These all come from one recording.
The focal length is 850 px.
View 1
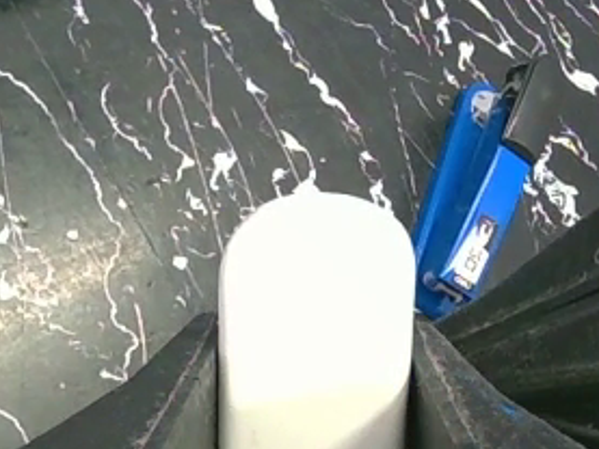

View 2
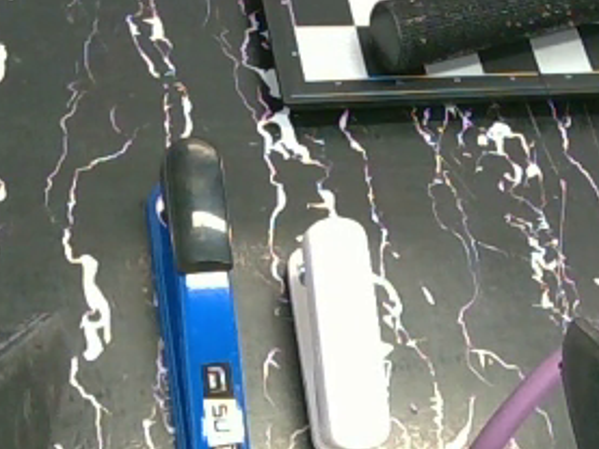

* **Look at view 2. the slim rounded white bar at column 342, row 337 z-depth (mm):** 375
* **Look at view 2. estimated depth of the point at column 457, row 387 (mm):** 422
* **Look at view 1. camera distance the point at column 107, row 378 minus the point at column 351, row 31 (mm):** -123
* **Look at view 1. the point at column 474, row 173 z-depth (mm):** 438
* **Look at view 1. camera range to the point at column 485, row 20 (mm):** 534
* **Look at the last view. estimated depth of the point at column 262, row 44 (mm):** 491
